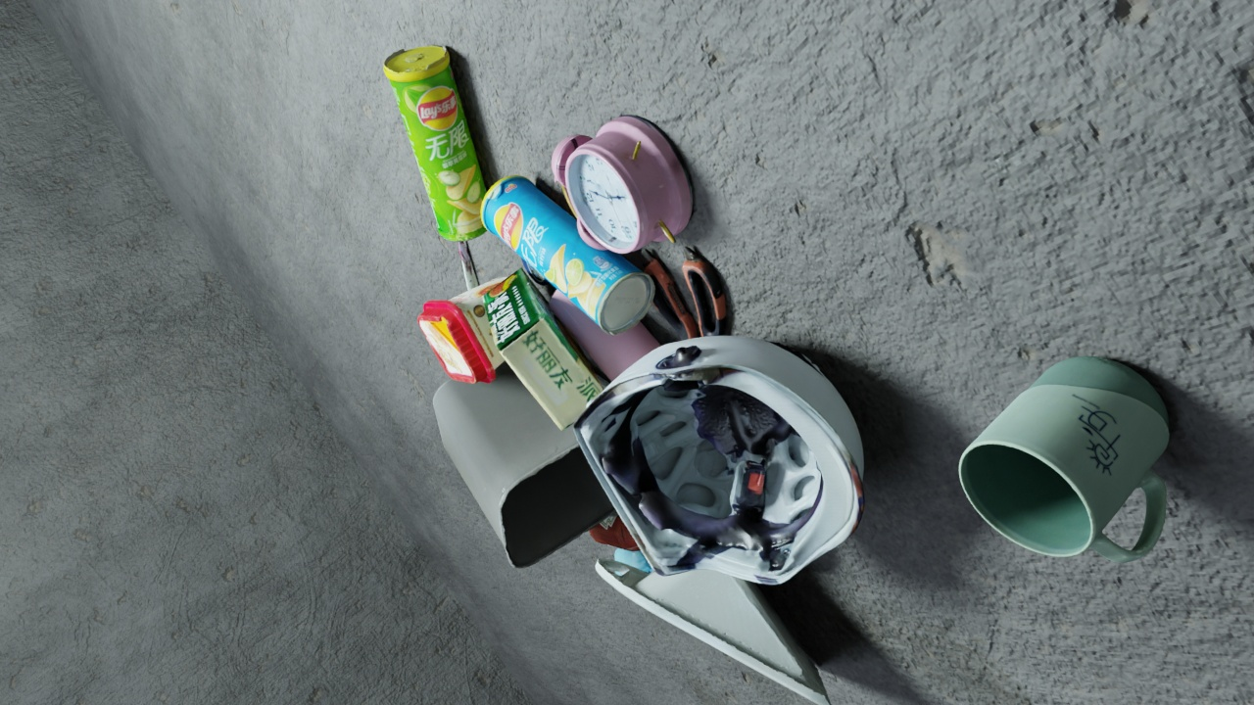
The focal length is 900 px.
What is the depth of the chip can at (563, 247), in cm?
91.8
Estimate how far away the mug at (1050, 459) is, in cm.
54.3
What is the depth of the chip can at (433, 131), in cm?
102.2
